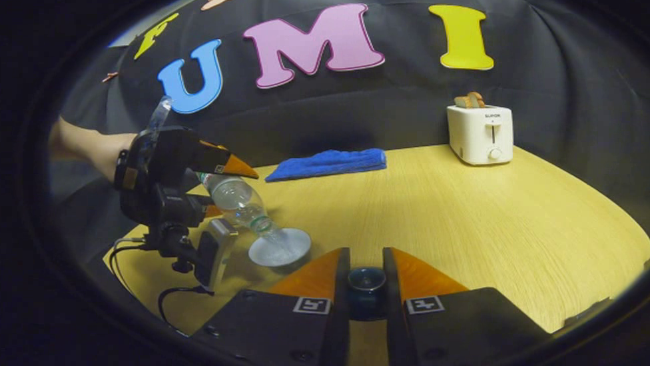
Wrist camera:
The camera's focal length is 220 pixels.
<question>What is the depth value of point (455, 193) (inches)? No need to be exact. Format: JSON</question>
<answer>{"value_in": 13}</answer>
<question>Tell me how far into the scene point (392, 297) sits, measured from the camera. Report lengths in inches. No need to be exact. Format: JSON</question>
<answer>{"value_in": 3}</answer>
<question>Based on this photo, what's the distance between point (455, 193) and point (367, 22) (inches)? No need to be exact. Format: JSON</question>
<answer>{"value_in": 21}</answer>
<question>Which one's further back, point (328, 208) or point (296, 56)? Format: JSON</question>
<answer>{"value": "point (296, 56)"}</answer>
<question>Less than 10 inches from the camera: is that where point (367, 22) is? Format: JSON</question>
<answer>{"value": false}</answer>
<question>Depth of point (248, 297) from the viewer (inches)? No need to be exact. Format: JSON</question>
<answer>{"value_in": 3}</answer>
